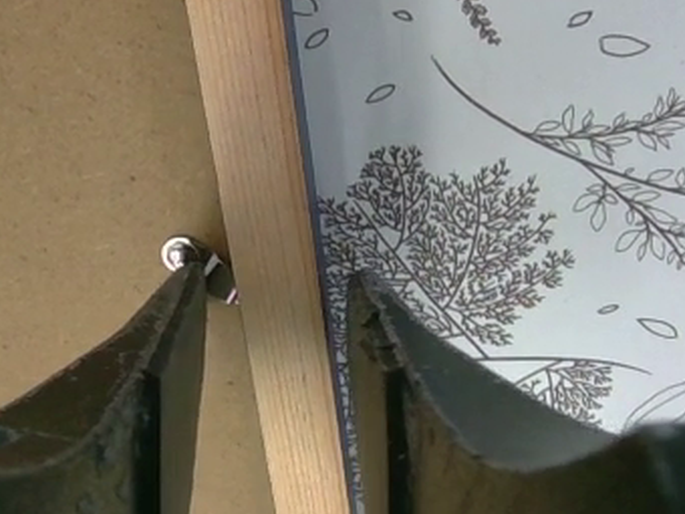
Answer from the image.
Prompt: The small metal clip @ (184,252) closer than 6 centimetres to the lens?
Response: no

Prompt: Pixel (248,508) closer than 10 centimetres to the lens?
Response: no

Prompt: Pixel (35,275) closer than 11 centimetres to the lens?
Response: no

Prompt: Pixel (492,59) closer than 7 centimetres to the lens?
Response: no

